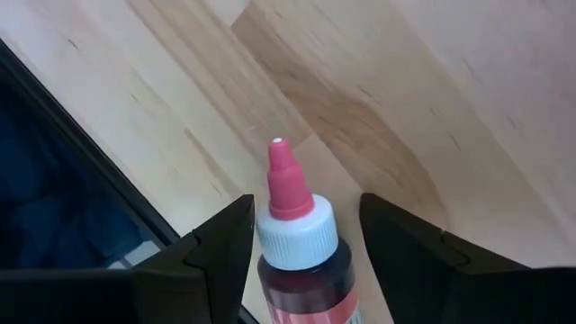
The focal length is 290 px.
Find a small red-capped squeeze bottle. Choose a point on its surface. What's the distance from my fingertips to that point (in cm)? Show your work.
Where the fingertips would meet: at (315, 210), depth ~ 10.9 cm
Small red-capped squeeze bottle: at (304, 264), depth ~ 9.1 cm
Ahead = object depth - fingertip depth = 9.1 - 10.9 = -1.8 cm
Right of the fingertips ~ -0.5 cm
Down from the fingertips ~ 1.4 cm
Straight-line distance = sqrt(ahead**2 + right**2 + down**2) = sqrt((-1.8)**2 + (-0.5)**2 + 1.4**2) = 2.3 cm
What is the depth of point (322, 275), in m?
0.09
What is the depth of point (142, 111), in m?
0.13
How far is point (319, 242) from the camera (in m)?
0.09
